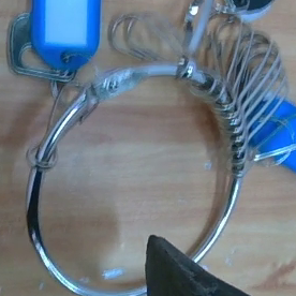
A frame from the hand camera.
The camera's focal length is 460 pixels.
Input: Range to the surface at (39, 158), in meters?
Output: About 0.146 meters from the camera.
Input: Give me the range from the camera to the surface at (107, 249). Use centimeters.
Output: Approximately 16.5 centimeters.
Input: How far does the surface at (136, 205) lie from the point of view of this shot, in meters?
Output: It's about 0.169 meters away.
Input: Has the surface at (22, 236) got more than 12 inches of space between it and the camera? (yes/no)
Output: no
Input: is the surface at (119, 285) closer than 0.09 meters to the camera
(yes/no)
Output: no
